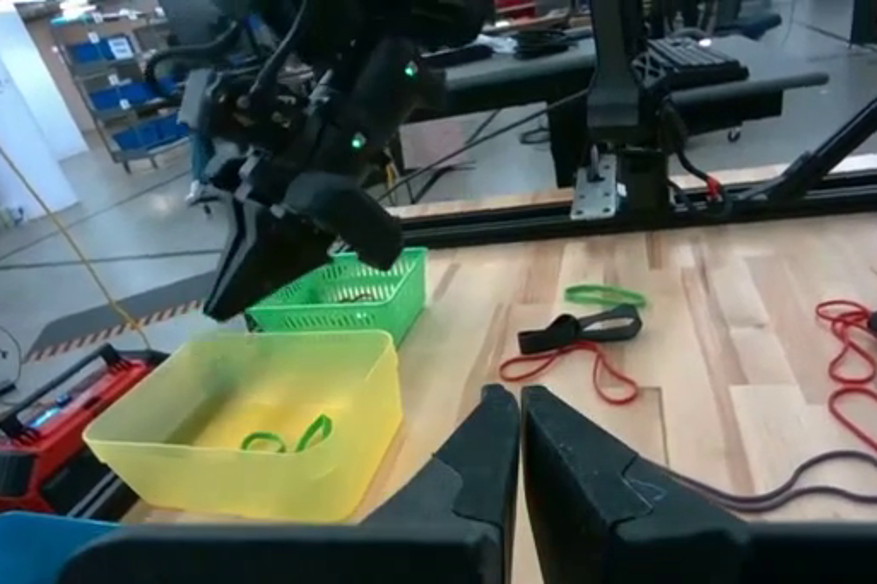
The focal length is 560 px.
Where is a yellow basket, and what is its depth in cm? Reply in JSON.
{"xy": [241, 385], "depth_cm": 46.1}
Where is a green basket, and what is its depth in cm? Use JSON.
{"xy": [339, 282], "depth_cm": 59.2}
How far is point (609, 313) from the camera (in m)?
0.453
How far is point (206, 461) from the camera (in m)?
0.323
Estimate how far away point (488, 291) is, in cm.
56.6
